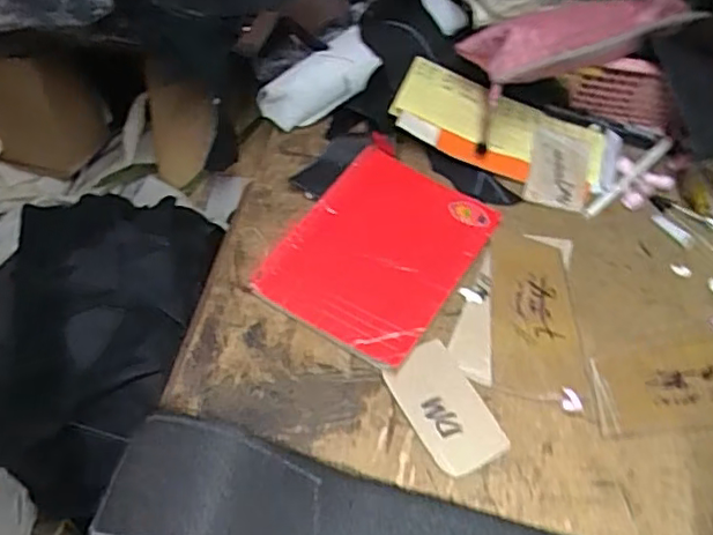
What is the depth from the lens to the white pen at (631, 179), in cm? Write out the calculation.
Edge pixels: (586, 217), (671, 139)
Physical size across the line of sight ≈ 11.2 cm
Size in the image = √((671 - 586)² + (217 - 139)²) = 115 px
Focal length ≈ 680 px
Depth = focal length × physical size / size in the image = 680 × 11.2 / 115 = 66.2 cm
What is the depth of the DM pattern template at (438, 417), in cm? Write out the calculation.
Edge pixels: (409, 354), (484, 466)
Physical size across the line of sight ≈ 9.9 cm
Size in the image = √((484 - 409)² + (466 - 354)²) = 135 px
Depth = focal length × physical size / size in the image = 680 × 9.9 / 135 = 49.9 cm
